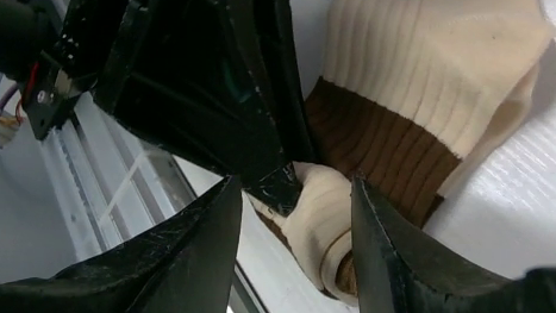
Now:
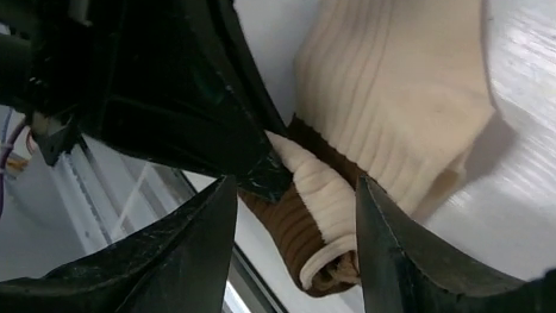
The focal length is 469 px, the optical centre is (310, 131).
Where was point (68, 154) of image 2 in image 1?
[59, 129]
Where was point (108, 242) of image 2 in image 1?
[96, 231]
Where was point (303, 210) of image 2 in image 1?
moved
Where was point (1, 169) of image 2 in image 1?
out of view
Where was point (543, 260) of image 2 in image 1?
out of view
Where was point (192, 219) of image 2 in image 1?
on the gripper
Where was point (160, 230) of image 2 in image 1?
on the gripper
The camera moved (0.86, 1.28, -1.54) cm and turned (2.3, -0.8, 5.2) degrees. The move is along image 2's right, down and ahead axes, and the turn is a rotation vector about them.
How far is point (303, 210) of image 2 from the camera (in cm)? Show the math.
Same point in image 1: it moved, so can't triangulate
Depth by eye ≈ 18.7 cm
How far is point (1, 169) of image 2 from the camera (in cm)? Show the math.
Same point in image 1: out of view, so can't triangulate
Depth by eye ≈ 46.4 cm
